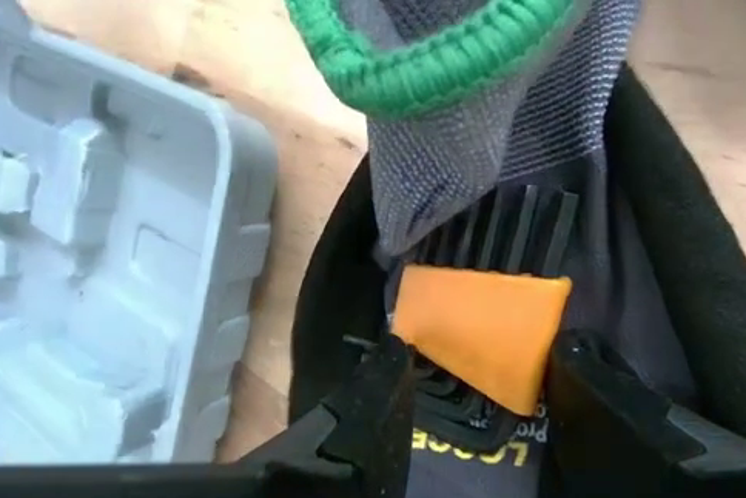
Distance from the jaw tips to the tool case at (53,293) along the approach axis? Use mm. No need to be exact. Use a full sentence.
Measured along the approach axis, the fingertips are short of the tool case at (53,293) by 63 mm.
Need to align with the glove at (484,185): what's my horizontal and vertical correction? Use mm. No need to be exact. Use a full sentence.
In the plane perpendicular to the gripper's axis, the tool must move to align with the glove at (484,185) by 2 mm left and 39 mm up.
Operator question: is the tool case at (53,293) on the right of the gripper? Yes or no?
no
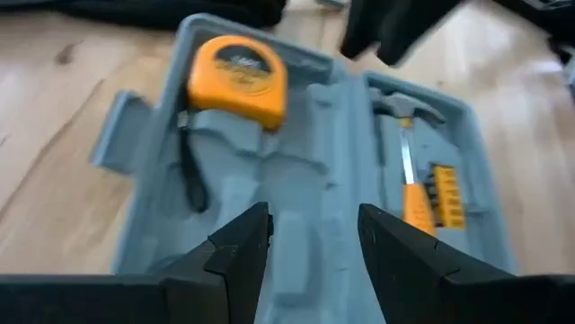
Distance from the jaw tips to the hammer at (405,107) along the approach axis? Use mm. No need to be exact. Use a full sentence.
Measured along the approach axis, the fingertips are short of the hammer at (405,107) by 151 mm.
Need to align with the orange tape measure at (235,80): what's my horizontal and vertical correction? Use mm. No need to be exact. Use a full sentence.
In the plane perpendicular to the gripper's axis, the tool must move to align with the orange tape measure at (235,80) by 45 mm left and 42 mm up.
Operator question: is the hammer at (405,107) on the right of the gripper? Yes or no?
yes
